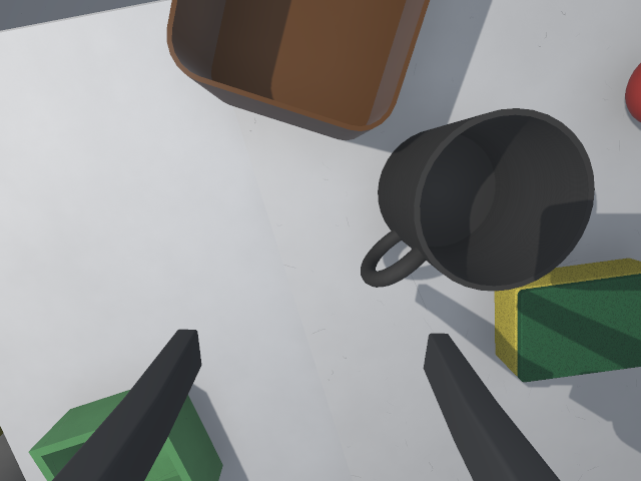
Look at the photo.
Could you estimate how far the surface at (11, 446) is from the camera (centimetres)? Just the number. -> 29.6
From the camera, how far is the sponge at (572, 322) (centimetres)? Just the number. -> 24.2
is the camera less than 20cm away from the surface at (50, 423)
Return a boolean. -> False
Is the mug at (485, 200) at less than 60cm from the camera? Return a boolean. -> True
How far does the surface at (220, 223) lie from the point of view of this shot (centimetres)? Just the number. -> 25.8
